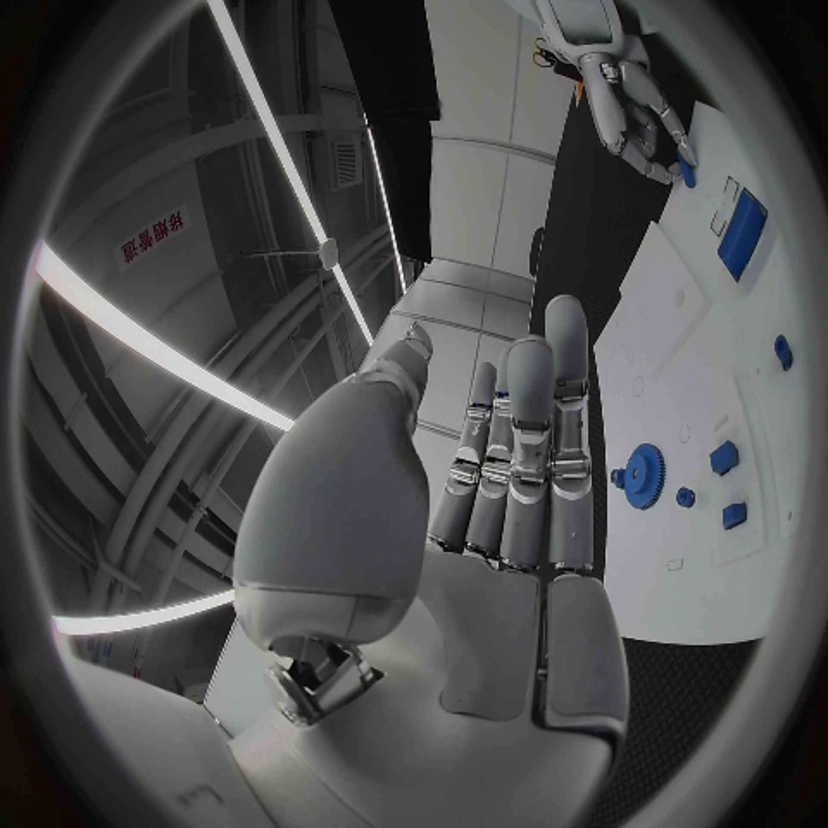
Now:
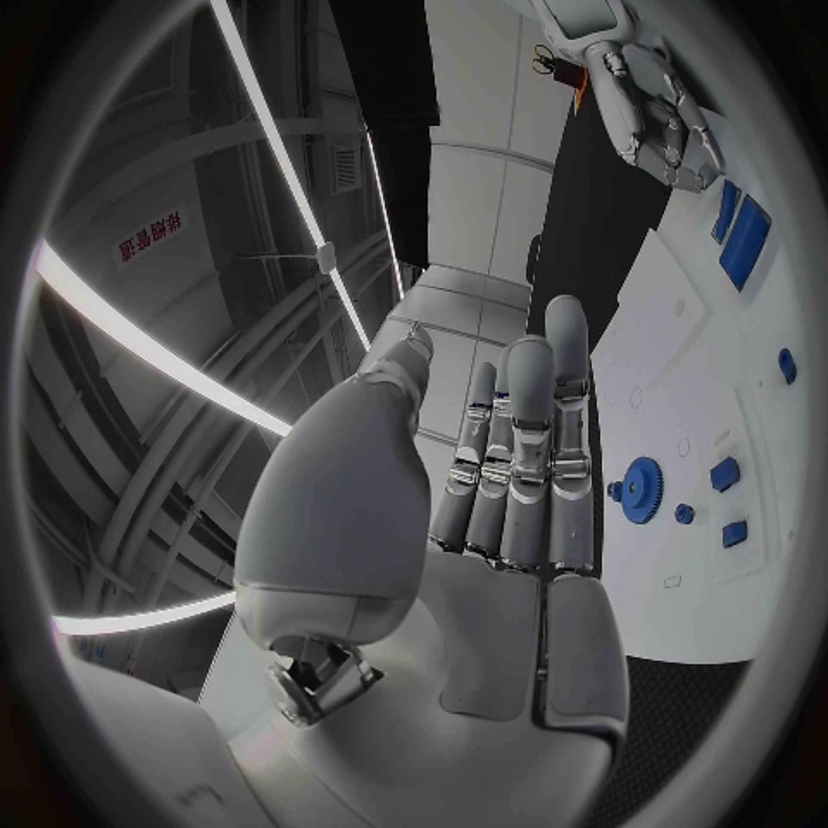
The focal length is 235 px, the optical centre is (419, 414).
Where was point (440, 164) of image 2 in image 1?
[441, 158]
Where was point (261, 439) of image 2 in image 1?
[266, 435]
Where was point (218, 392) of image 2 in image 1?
[222, 389]
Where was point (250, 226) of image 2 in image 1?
[252, 224]
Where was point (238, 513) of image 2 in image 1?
[244, 509]
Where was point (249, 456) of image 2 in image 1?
[254, 452]
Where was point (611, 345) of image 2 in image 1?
[614, 336]
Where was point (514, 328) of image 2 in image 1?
[518, 321]
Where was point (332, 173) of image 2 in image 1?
[333, 169]
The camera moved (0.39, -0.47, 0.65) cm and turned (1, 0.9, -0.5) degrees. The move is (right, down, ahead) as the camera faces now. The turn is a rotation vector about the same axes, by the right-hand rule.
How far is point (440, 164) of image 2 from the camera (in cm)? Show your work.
Match in image 1: (441, 158)
Lens distortion: small
With the camera's turn undone = (441, 158) rotated by (-1, -0.9, 0.5) degrees = (439, 167)
Parallax in y = 167 - 164 = 3 px, too small to triangulate
Depth ≈ 142.6 cm
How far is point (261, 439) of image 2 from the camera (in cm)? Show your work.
Match in image 1: (266, 435)
Lens distortion: too large to triangulate
Depth ≈ 205.2 cm
